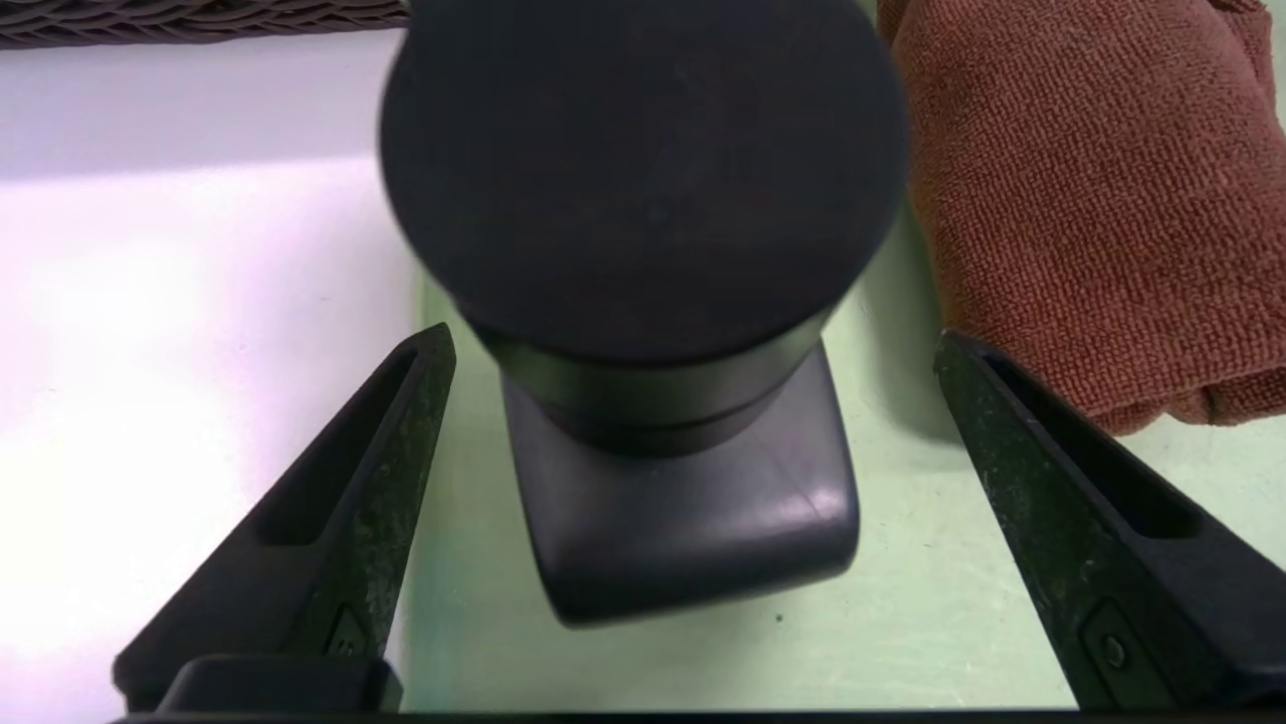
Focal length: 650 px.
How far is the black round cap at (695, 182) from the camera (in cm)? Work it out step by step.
Real size ≈ 2.9 cm
Opposite edges: (386, 182), (903, 182)
Apparent size = 903 − 386 = 517 px
Distance = focal length × real size / apparent size = 650 × 2.9 / 517 = 3.6 cm
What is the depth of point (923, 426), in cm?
17.0
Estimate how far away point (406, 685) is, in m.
0.154
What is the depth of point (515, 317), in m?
0.034
